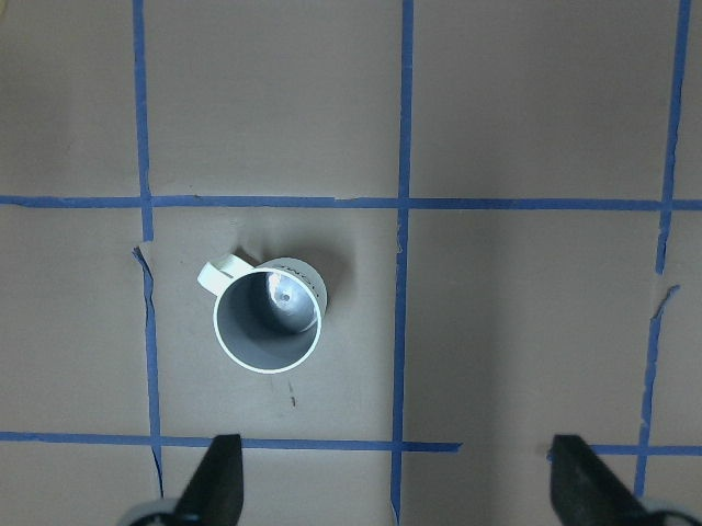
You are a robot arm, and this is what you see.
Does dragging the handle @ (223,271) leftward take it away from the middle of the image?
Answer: Yes.
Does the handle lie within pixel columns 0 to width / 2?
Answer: Yes.
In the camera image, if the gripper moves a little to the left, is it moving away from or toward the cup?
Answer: Toward.
